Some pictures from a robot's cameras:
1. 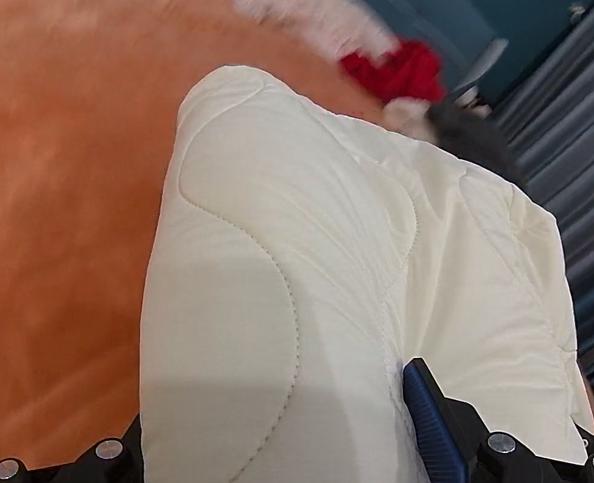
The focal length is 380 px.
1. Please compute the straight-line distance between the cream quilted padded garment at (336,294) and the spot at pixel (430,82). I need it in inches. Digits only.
52.9
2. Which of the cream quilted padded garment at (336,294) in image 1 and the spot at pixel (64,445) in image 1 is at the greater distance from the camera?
spot at pixel (64,445) in image 1
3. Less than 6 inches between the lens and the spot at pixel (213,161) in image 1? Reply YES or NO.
YES
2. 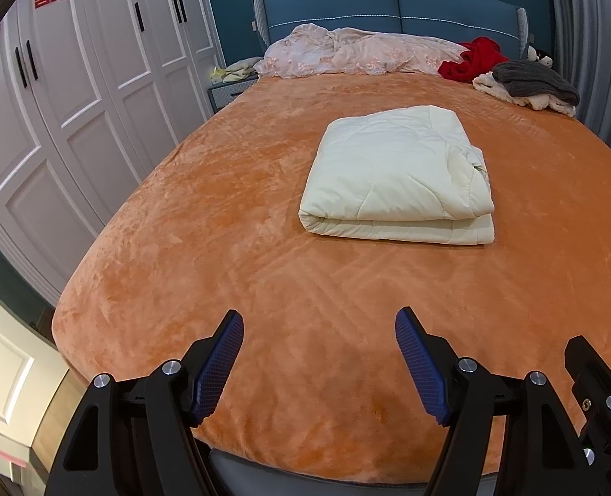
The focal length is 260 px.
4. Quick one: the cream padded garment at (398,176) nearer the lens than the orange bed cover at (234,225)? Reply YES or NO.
YES
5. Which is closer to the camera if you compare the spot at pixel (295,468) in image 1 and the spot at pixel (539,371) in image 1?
spot at pixel (295,468) in image 1
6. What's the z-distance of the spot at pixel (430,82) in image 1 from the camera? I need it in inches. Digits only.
47.7
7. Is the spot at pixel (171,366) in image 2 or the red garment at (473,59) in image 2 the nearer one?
spot at pixel (171,366) in image 2
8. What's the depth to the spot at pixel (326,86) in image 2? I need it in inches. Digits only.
38.5
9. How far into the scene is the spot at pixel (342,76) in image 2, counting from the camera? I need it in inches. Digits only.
43.0
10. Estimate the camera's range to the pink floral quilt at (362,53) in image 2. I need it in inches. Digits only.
42.7
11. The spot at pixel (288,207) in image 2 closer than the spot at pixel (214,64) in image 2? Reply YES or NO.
YES
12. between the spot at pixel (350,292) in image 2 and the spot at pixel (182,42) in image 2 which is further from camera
spot at pixel (182,42) in image 2
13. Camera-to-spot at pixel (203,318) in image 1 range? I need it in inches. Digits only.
3.3
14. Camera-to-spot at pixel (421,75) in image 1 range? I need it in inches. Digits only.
46.9
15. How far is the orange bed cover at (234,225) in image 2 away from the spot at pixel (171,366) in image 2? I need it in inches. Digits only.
14.2
